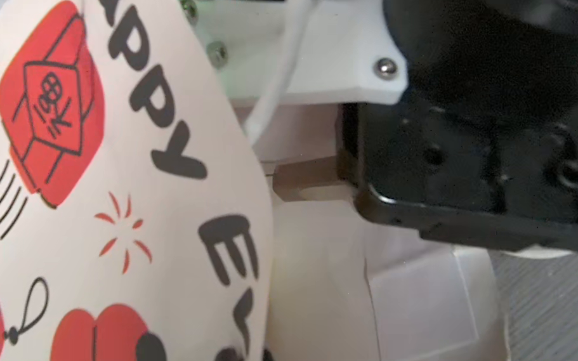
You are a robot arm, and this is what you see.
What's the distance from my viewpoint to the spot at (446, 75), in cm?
Looks like 10.2 cm.
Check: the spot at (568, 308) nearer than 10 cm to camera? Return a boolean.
false
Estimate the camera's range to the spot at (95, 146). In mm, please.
It's roughly 122 mm from the lens.
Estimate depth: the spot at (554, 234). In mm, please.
Around 106 mm.
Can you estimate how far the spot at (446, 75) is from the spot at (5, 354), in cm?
Looks like 16.6 cm.
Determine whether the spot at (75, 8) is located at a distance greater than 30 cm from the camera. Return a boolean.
false
